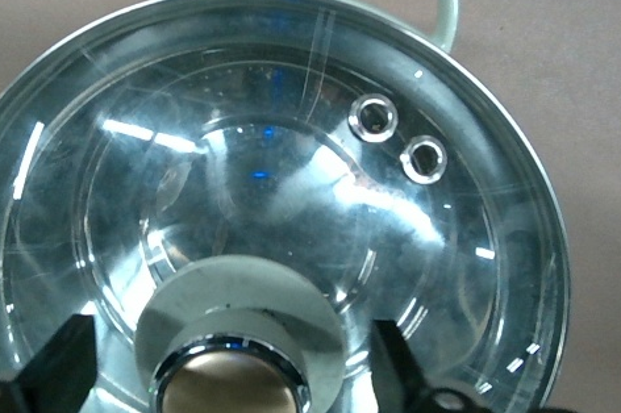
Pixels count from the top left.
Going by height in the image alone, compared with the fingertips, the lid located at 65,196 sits higher.
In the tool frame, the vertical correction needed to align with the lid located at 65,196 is 41 millimeters up.
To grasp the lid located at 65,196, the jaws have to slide left.
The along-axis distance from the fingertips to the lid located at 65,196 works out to 53 millimeters.
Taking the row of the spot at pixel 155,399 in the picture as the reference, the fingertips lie above it.
